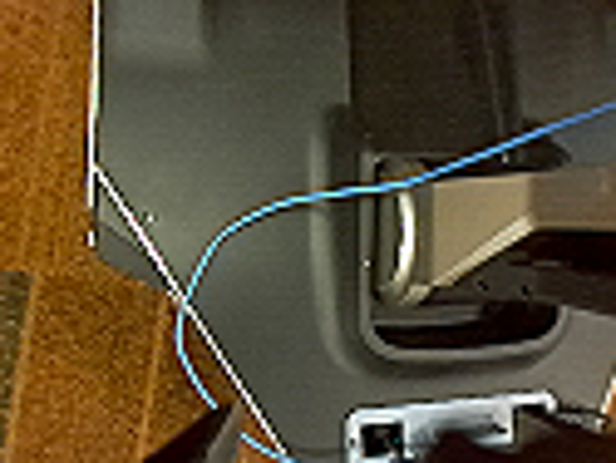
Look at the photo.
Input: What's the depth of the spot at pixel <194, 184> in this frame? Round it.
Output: I'd say 38cm.
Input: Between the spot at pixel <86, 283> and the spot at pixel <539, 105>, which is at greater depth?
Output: The spot at pixel <86, 283>, I'd say.
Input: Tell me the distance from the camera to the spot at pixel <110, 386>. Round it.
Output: Around 66cm.
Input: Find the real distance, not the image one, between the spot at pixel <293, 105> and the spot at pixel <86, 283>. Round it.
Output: 43cm
